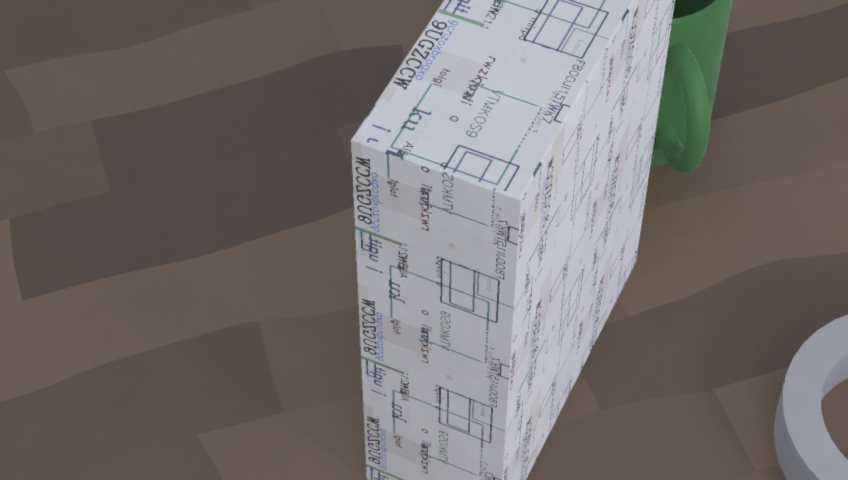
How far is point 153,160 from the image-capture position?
0.848 meters

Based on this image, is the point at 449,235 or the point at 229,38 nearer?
the point at 449,235

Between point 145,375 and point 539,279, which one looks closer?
point 539,279

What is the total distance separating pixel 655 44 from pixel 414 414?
0.166 m

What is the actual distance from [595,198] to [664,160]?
18.1 cm

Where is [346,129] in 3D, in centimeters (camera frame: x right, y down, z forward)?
(-3.7, -5.3, 86.1)

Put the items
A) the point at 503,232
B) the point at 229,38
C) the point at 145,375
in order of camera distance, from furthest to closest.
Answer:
the point at 229,38 → the point at 145,375 → the point at 503,232

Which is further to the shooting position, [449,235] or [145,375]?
[145,375]

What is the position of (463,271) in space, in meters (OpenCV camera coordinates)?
(0.013, 0.011, 0.603)

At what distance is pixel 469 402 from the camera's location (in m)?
0.661

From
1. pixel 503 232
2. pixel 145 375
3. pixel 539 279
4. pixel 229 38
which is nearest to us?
pixel 503 232

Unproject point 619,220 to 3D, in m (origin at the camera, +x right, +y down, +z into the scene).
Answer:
(0.080, -0.008, 0.735)

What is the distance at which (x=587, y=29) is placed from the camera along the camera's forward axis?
23.92 inches

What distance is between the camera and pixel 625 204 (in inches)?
28.96

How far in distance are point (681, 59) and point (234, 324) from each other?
0.225m

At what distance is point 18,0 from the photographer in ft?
3.003

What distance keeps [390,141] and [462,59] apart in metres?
0.043

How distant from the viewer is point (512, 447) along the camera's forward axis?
2.258ft

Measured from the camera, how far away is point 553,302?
66.6 centimetres

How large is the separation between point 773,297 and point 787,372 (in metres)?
0.062

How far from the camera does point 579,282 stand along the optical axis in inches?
27.57

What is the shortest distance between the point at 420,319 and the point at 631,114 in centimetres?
11.9

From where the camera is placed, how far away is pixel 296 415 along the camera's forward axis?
0.759 m
